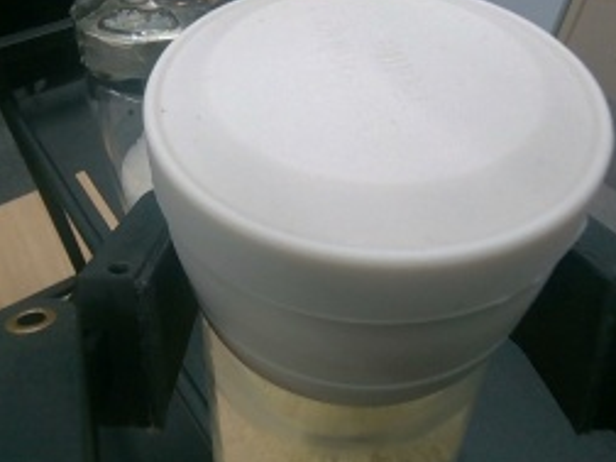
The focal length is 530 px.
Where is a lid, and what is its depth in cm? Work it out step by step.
Position in the image: (377, 121)
Opposite edges: (147, 118), (607, 118)
Size in the image = 607 - 147 = 460 px
Actual size ≈ 5.7 cm
Depth = focal length × actual size / size in the image = 530 × 5.7 / 460 = 6.6 cm
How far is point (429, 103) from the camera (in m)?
0.068
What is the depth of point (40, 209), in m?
0.648
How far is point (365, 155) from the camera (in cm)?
6.2
